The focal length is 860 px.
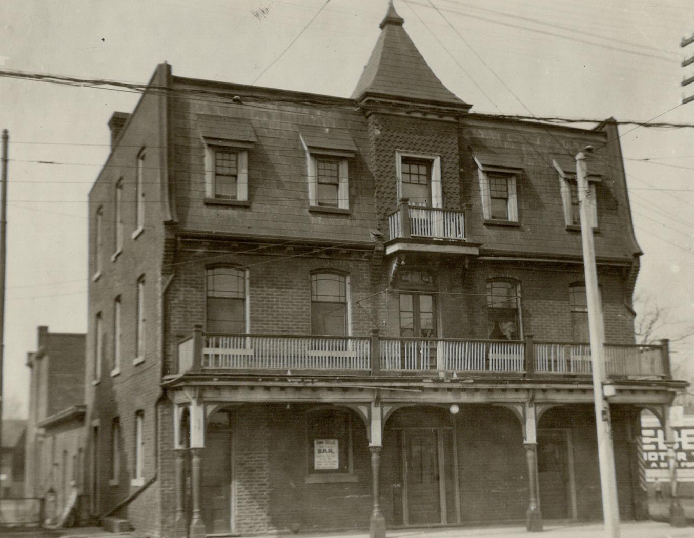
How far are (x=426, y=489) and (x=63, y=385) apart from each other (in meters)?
21.5

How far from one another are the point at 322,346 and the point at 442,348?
3.12m

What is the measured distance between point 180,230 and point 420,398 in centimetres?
716

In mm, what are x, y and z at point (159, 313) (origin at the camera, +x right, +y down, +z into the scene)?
(-4613, 1092, 21160)

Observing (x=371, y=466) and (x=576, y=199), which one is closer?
(x=371, y=466)

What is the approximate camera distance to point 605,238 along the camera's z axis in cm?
2627

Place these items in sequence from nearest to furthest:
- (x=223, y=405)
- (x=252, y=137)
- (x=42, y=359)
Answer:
(x=223, y=405)
(x=252, y=137)
(x=42, y=359)

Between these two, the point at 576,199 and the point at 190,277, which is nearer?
the point at 190,277

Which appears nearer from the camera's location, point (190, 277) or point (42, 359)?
point (190, 277)

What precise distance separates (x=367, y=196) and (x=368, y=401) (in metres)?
6.13

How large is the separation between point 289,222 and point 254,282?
6.21ft

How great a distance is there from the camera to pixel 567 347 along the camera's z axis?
23.9 metres

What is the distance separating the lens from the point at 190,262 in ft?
70.6

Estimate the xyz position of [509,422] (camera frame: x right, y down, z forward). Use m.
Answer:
(4.49, 4.25, 23.81)

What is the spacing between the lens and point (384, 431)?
2269cm

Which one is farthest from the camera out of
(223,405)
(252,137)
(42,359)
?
(42,359)

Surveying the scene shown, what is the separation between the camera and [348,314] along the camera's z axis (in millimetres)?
22933

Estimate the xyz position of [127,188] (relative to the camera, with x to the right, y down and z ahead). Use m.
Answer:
(-6.47, -2.38, 25.39)

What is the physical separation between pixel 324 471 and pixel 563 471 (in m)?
7.24

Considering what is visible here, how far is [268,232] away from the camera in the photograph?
22.1 metres

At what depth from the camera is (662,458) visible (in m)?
37.3

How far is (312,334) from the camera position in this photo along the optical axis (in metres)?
20.9

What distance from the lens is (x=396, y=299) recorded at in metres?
23.4
